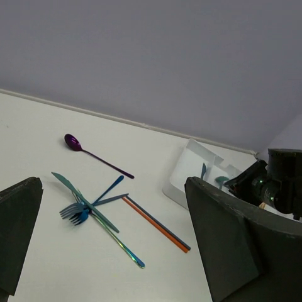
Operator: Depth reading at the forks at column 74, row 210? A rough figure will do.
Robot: 500 mm
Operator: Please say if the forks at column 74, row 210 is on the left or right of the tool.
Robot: Left
